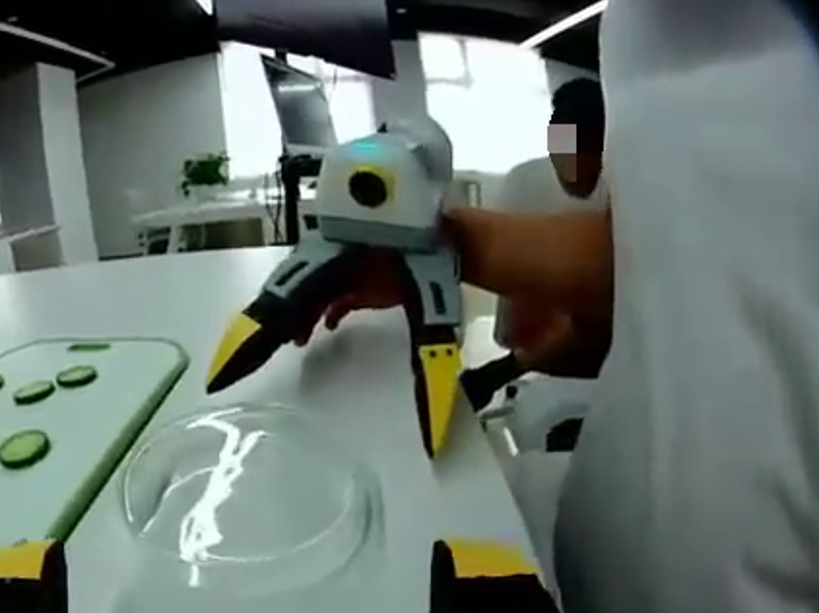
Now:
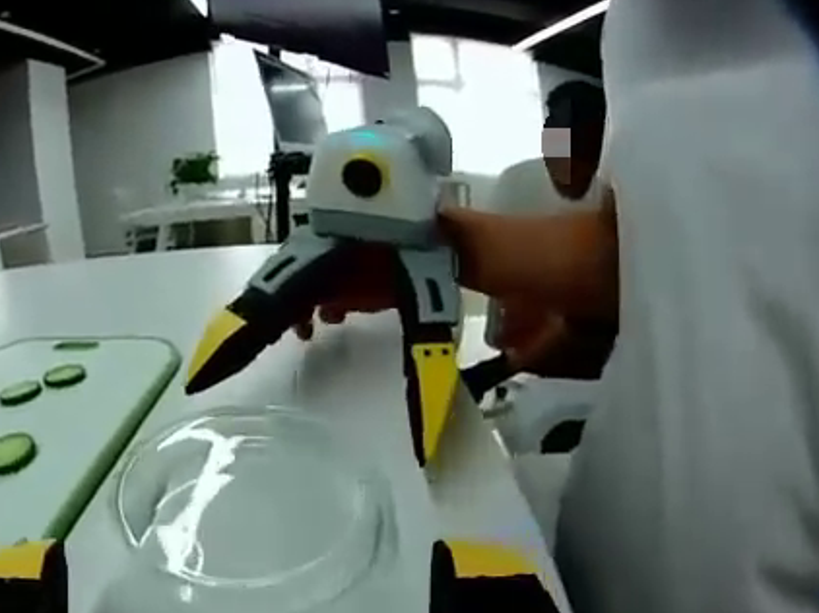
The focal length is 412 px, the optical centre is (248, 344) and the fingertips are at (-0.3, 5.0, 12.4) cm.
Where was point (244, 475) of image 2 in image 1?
[245, 467]
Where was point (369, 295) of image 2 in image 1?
[378, 294]
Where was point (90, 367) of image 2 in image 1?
[100, 368]
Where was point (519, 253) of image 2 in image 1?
[522, 253]
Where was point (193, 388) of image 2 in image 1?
[212, 389]
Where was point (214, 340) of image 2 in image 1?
[232, 343]
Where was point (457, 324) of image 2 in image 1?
[459, 326]
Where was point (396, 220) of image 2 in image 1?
[401, 227]
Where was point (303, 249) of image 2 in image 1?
[313, 253]
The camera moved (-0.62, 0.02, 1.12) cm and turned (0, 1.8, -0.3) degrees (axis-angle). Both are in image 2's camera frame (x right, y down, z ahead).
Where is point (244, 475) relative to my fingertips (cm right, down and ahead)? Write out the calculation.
Match in image 1: (245, 467)
Lens distortion: small
With the camera's turn undone = (245, 467) rotated by (0, -1.8, 0.3) degrees = (231, 467)
Disparity in x = 231 − 244 = -13 px
Pixels from centre = 231 − 248 = -17 px
Depth = (focal length × move right − pixels from centre × move ahead) / disparity = (412 × (-0.62) − (-17) × 1.12) / (-13) = (-255.44 − (-19.04)) / (-13) = -236.4 / (-13) = 18.2 cm
Right of the camera ≈ -0.2 cm
Down from the camera ≈ 6.0 cm
Offset = (right, down, depth) − fingertips = (-0.2, 6.0, 18.2) − (-0.3, 5.0, 12.4) = (0.1, 1.0, 5.8) cm
If I closed now, would that point be between the fingertips? no
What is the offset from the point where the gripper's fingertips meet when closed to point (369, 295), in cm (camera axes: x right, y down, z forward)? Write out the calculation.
Match in image 1: (378, 294)
Lens distortion: small
With the camera's turn undone = (378, 294) rotated by (0, -1.8, 0.3) degrees = (364, 295)
Disparity in x = 364 − 369 = -5 px, too small to triangulate
Depth by eye ≈ 25.2 cm
Right of the camera ≈ 7.7 cm
Down from the camera ≈ -3.1 cm
Offset = (right, down, depth) − fingertips = (7.7, -3.1, 25.2) − (-0.3, 5.0, 12.4) = (8.0, -8.1, 12.8) cm
If I closed now, would that point be between the fingertips? no
